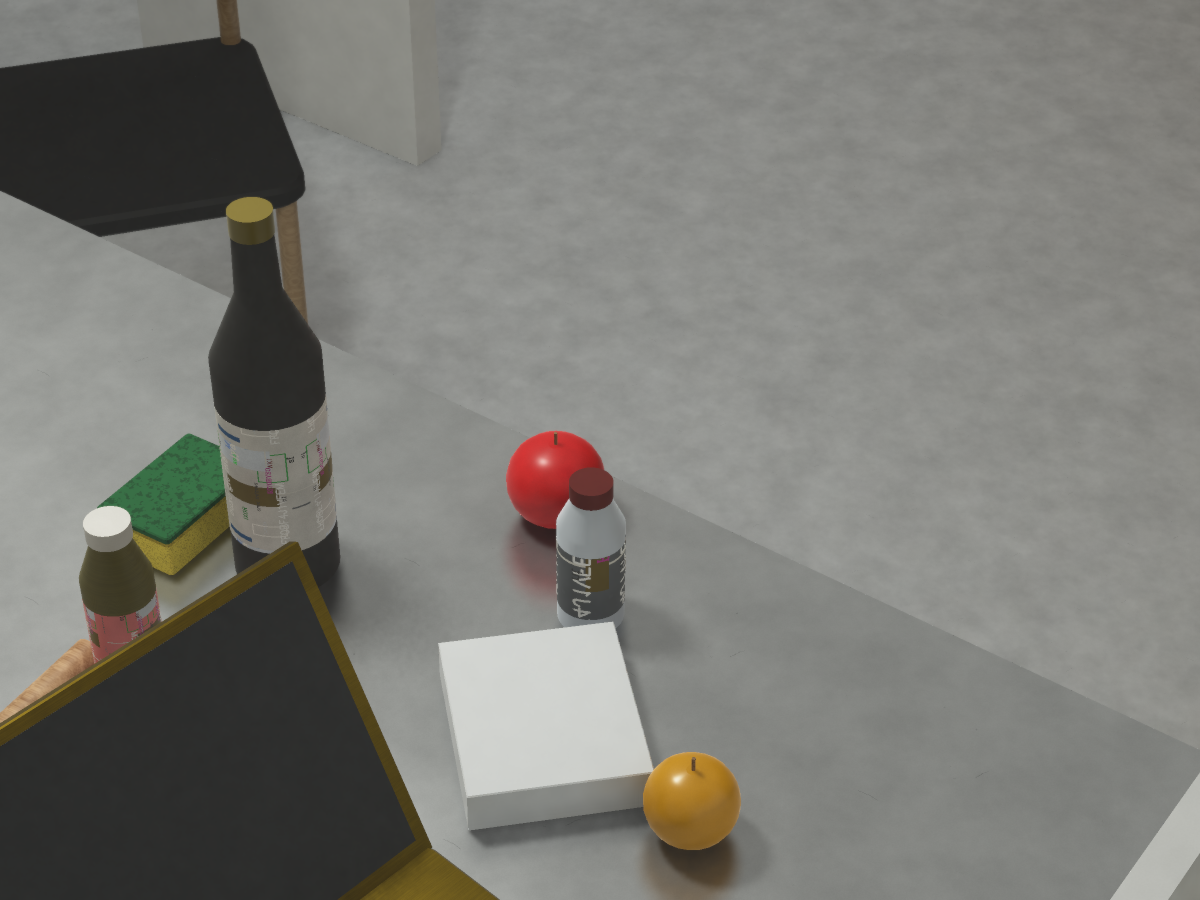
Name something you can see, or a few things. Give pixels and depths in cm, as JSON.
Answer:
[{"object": "bottle", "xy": [590, 552], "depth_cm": 153.8}, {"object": "box", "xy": [543, 725], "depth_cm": 147.6}]

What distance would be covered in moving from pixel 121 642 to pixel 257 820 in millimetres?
203

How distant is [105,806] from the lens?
1278mm

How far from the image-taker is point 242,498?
156.8 centimetres

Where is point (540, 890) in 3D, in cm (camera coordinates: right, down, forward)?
(-3.7, 27.3, 141.0)

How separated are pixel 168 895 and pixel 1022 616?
181.4 cm

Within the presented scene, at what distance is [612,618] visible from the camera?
158.4 cm

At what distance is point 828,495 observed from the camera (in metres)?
3.122

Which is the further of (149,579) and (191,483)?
(191,483)

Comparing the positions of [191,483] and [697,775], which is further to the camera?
[191,483]

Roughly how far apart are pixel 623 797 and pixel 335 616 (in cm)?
27.0

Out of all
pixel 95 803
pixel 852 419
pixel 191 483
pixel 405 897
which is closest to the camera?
pixel 95 803

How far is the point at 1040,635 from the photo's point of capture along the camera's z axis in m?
2.908

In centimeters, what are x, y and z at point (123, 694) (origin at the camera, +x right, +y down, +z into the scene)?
(-26.9, 13.8, 128.5)

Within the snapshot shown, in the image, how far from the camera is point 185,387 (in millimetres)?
1805

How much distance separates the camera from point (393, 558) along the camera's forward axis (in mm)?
1649

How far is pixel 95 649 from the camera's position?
1499 millimetres

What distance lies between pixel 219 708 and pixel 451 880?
18.9 cm
